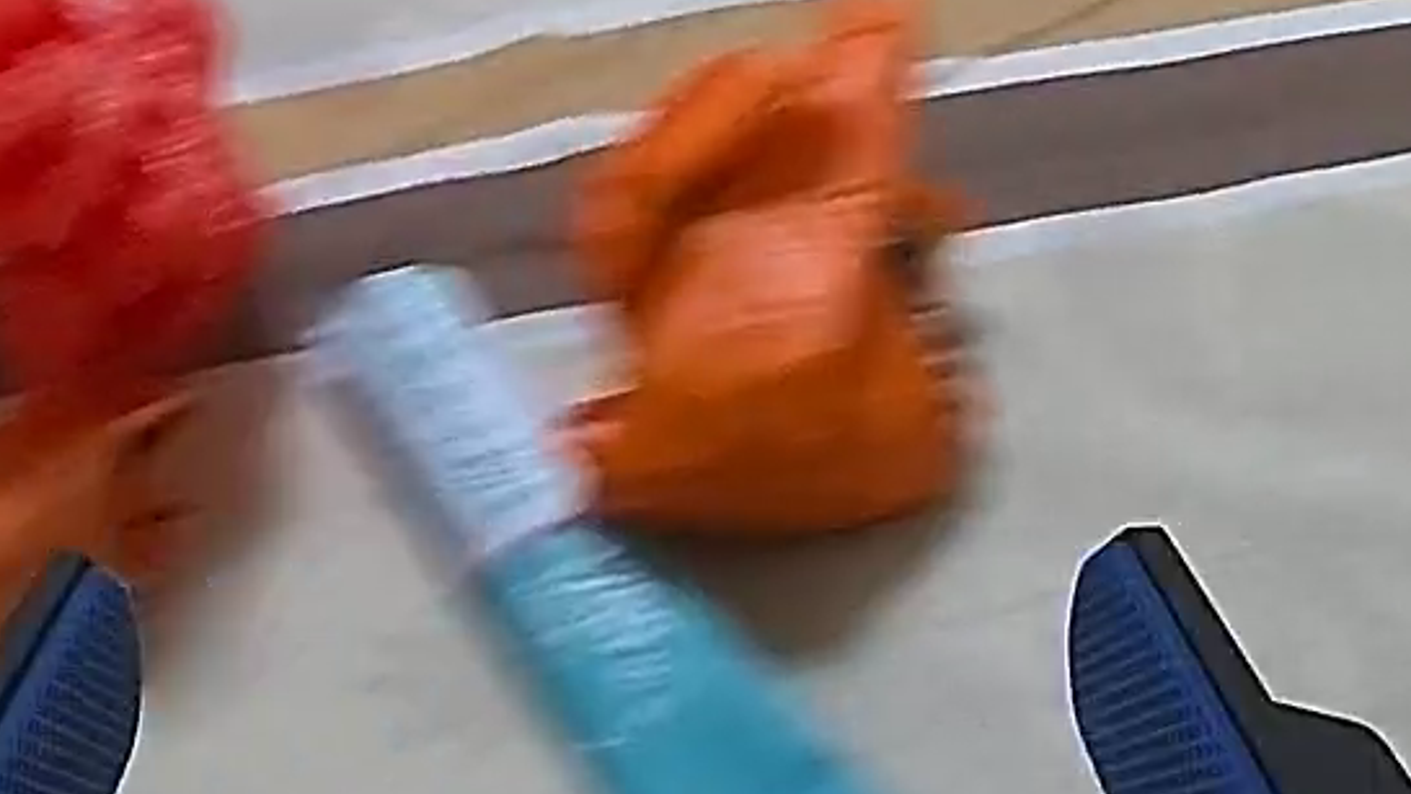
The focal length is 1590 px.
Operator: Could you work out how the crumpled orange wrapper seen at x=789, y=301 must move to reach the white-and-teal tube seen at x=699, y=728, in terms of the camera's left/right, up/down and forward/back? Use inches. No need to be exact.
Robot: Left 0in / down 2in / back 0in
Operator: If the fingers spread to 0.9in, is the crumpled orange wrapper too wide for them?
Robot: Yes
